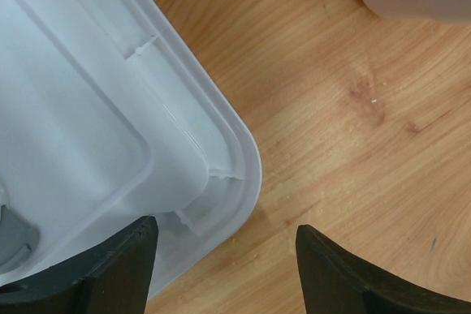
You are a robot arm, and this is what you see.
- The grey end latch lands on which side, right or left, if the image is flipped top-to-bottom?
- Left
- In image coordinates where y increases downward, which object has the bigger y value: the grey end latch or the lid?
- The grey end latch
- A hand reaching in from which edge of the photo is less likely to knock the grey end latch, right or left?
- Right
